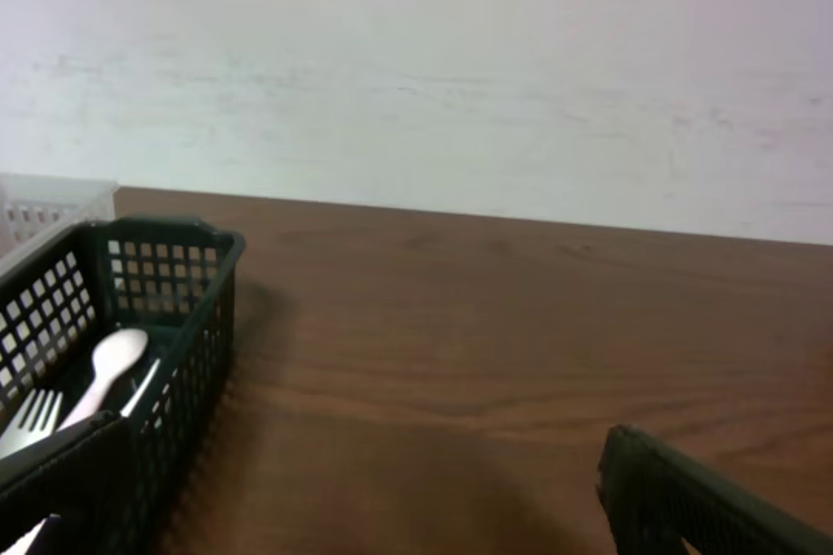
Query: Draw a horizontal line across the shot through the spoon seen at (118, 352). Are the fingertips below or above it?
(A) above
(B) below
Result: B
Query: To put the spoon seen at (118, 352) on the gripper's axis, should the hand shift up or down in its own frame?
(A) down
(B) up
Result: A
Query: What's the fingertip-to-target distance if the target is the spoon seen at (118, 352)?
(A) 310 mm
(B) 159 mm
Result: A
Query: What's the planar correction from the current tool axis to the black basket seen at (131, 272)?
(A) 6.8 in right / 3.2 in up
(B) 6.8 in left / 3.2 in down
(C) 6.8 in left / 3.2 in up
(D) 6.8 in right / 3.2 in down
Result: B
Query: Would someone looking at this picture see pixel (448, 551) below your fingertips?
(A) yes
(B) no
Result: A
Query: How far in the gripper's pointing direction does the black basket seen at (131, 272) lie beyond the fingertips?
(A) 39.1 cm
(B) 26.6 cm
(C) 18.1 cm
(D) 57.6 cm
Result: B
